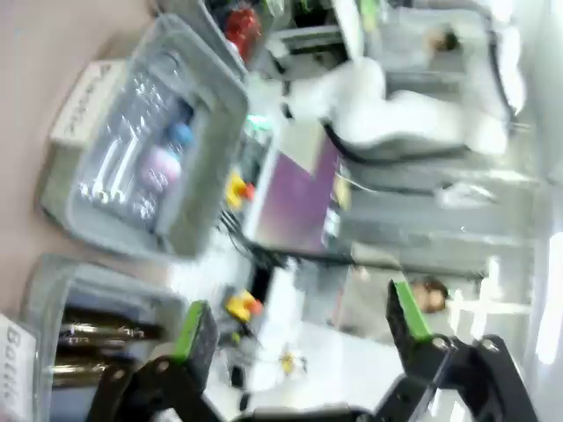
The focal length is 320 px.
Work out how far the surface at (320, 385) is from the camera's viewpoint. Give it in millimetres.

1177

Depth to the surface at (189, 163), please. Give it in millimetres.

496

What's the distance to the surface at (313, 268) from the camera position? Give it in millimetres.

1387

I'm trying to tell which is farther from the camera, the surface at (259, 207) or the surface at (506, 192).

surface at (506, 192)

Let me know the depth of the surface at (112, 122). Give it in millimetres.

367

